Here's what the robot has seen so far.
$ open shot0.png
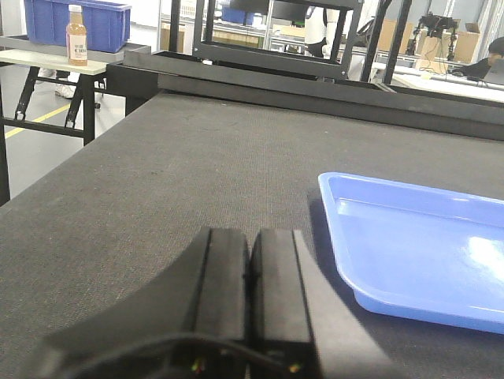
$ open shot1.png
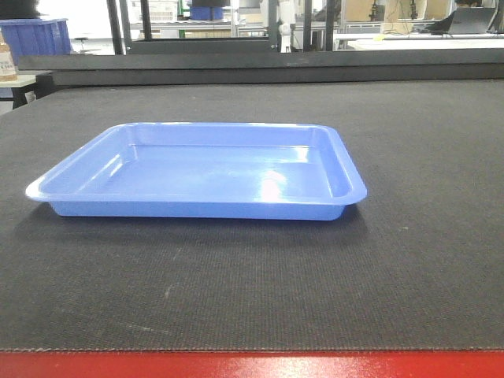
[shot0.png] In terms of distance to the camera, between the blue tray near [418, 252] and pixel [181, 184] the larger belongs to pixel [181, 184].
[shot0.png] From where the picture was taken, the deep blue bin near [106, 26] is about 149 cm away.
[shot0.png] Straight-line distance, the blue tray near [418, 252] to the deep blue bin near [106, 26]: 142 cm.
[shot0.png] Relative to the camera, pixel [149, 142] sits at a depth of 67 cm.
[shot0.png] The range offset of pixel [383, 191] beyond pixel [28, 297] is 24 cm.
